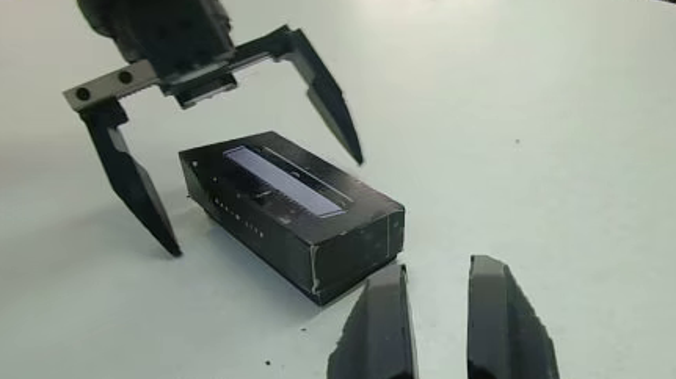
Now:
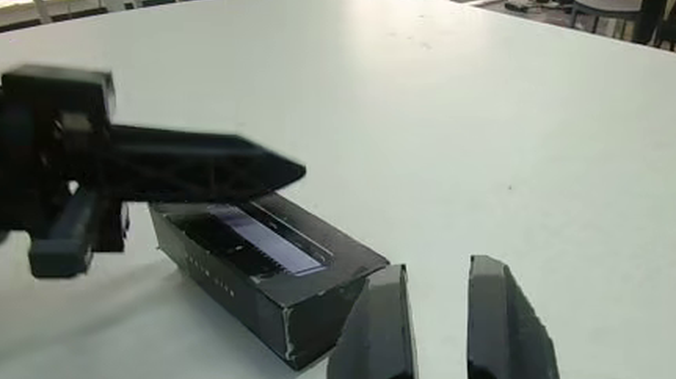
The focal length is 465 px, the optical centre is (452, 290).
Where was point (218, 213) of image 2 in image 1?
[244, 163]
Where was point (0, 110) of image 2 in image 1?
moved
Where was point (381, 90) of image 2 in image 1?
[391, 45]
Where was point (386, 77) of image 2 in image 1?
[395, 32]
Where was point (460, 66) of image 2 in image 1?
[469, 21]
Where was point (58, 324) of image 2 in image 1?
[99, 266]
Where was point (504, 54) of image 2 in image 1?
[513, 8]
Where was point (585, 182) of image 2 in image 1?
[591, 135]
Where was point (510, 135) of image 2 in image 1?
[518, 90]
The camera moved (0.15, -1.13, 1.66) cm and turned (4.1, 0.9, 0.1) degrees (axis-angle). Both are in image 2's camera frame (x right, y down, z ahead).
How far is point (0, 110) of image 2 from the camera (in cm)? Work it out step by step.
Same point in image 1: it moved, so can't triangulate
Depth ≈ 16.1 cm
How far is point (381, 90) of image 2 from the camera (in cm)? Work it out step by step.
Same point in image 1: (391, 45)
Lens distortion: small
Corrected for the turn = (391, 45) rotated by (-4.1, -0.9, -0.1) degrees = (385, 86)
Disparity in x = 385 - 381 = 4 px, too small to triangulate
Depth ≈ 44.9 cm
